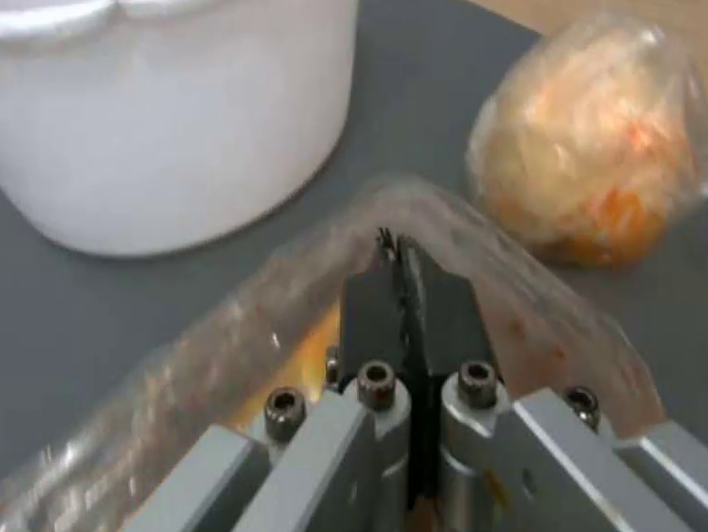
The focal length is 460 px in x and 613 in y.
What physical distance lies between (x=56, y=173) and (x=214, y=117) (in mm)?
65

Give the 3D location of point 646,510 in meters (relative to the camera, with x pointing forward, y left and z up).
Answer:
(0.061, -0.039, -0.025)

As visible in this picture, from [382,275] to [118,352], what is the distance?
120 millimetres

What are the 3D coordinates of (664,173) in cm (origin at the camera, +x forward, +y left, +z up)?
(17.0, -11.7, 2.6)

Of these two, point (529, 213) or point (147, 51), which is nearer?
point (147, 51)

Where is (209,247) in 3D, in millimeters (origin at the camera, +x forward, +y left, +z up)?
(216, 68, 7)

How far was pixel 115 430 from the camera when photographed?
0.545 feet

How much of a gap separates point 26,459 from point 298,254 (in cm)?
11.6

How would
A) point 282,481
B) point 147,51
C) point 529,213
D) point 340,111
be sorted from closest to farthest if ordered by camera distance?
point 282,481, point 147,51, point 529,213, point 340,111

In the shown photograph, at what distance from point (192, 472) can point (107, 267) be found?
16.6cm

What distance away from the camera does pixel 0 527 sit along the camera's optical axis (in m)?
0.150

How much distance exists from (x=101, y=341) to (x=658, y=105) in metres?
0.229

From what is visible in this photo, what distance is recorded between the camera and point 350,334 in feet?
0.357

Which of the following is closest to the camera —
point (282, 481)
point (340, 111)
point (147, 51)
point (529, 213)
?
point (282, 481)

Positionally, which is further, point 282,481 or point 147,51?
point 147,51

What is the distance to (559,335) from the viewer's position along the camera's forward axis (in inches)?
6.73

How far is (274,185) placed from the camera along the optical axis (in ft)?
0.717

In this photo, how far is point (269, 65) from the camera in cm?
18.2

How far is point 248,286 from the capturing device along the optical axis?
0.657ft

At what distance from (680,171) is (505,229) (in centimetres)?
6.6

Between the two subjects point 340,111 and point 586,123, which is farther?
point 340,111

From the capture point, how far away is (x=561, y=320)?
0.576 feet

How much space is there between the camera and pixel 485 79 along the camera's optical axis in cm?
28.9
